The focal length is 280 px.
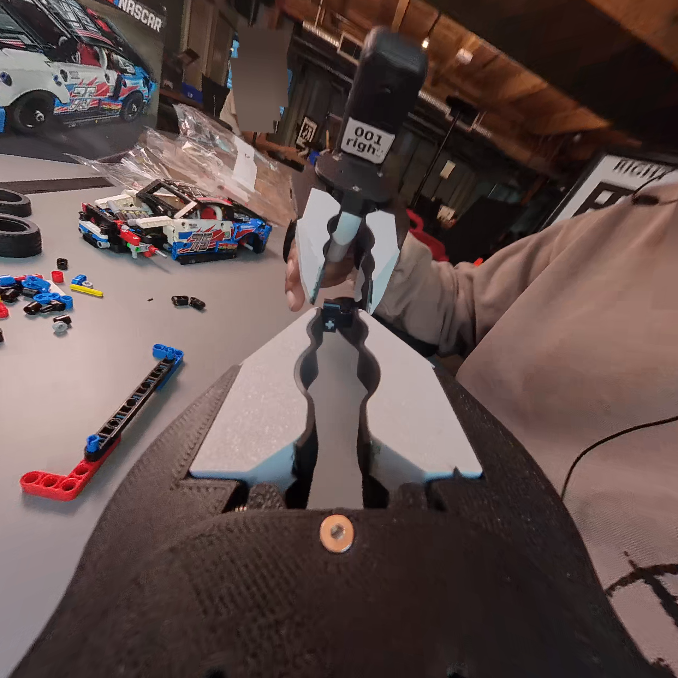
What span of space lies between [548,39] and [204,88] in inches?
139.81

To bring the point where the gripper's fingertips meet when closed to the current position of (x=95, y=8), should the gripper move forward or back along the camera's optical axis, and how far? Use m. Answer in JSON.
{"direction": "forward", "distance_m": 0.246}

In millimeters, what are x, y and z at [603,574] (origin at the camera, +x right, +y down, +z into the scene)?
(153, 136, 164)

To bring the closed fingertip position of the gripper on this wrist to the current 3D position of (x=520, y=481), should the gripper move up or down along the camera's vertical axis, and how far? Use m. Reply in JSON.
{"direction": "down", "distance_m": 0.046}

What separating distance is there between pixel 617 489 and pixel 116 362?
350 millimetres

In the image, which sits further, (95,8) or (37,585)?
(95,8)

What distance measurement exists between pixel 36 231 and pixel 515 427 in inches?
18.55

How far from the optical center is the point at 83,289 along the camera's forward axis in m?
0.253

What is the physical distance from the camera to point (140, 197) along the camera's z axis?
0.355 m

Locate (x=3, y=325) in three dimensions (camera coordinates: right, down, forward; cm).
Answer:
(-23.5, -1.0, 19.9)

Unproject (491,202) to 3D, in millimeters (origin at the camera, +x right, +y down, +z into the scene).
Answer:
(684, -612, 1276)

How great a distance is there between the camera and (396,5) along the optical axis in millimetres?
4235

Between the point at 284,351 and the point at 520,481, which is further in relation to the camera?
the point at 284,351

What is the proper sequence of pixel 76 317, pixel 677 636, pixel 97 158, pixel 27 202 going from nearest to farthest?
1. pixel 677 636
2. pixel 76 317
3. pixel 27 202
4. pixel 97 158

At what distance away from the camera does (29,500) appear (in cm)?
13.4

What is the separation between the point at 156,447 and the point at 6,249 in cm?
31.9

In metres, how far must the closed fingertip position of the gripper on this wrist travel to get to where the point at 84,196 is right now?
0.473

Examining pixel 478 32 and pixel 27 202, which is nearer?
pixel 27 202

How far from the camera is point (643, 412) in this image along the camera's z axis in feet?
0.607

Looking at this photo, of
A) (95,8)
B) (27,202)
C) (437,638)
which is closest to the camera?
(437,638)

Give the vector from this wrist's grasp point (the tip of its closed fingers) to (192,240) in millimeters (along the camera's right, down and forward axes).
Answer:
(-190, -114, 217)

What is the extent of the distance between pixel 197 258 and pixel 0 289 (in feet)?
0.617

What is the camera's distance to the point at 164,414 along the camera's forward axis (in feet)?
0.642

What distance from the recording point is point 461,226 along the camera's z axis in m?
1.365

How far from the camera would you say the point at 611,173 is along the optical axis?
0.614 metres

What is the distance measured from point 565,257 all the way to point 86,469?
0.418 m

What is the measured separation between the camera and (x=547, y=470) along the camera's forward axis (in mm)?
215
